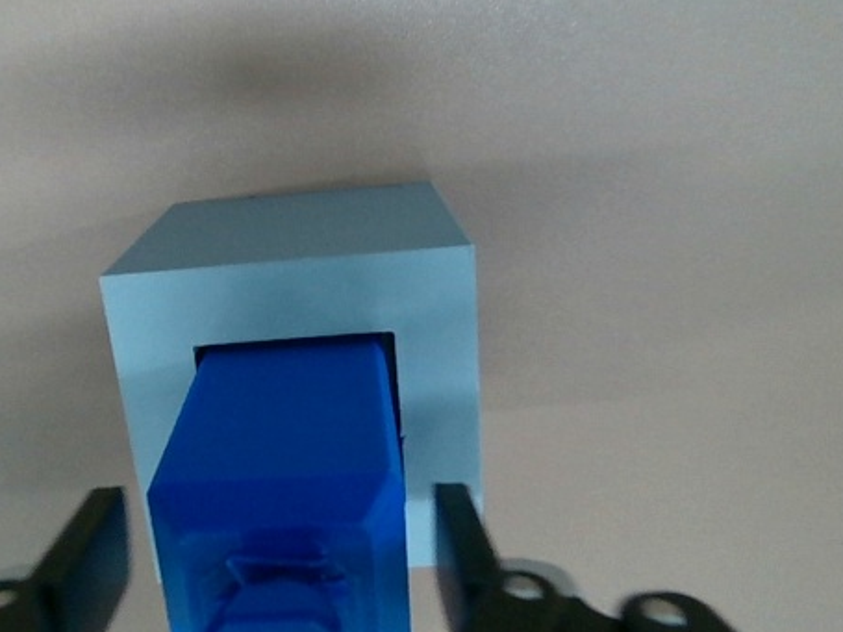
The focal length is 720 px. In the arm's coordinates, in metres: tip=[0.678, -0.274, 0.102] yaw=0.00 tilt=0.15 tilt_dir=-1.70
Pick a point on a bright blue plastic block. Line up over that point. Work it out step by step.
Bright blue plastic block: at (278, 480)
Where the gripper would land: (285, 494)
Offset right in the image ≈ 0.002 m
Offset up in the image ≈ 0.018 m
Image right, in the arm's axes = (cos(yaw), sin(yaw)) = (cos(0.00), sin(0.00)) = (1.000, 0.000)
Image up, in the arm's axes = (-sin(yaw), cos(yaw)) = (0.000, 1.000)
Move = offset right × image right + offset up × image up = 0.002 × (1.000, 0.000) + 0.018 × (0.000, 1.000) = (0.002, 0.018) m
Goal = tip + move = (0.678, -0.274) + (0.002, 0.018) = (0.680, -0.256) m
Distance to move = √(0.002² + 0.018²) = 0.018 m
Lined up to begin with (within 0.02 m)? 0.018 < 0.02, so yes
